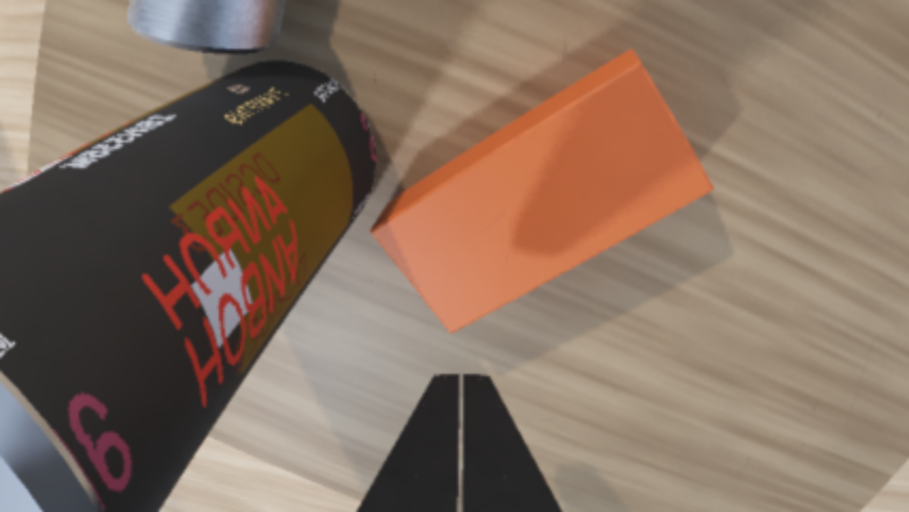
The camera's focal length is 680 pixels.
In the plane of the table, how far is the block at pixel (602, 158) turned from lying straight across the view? 36 degrees
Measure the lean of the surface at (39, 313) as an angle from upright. 0 degrees
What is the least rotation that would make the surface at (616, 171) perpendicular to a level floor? 90 degrees
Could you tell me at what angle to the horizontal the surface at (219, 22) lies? 38 degrees
